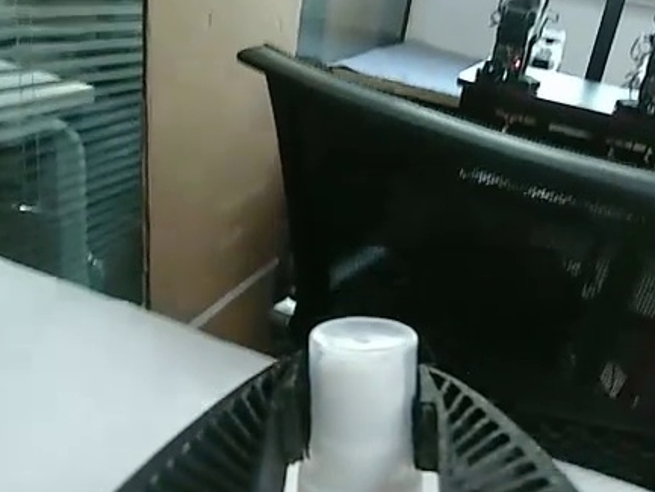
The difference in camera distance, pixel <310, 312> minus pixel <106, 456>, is 323 millimeters.
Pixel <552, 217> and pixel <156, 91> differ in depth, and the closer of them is pixel <552, 217>.
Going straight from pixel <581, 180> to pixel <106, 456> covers 325 millimeters.
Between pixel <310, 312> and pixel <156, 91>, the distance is 581 millimeters.
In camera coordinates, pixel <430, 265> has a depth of 562 millimeters.
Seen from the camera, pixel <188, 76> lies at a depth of 1199 millimeters.
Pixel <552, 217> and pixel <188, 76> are 886 millimeters apart.
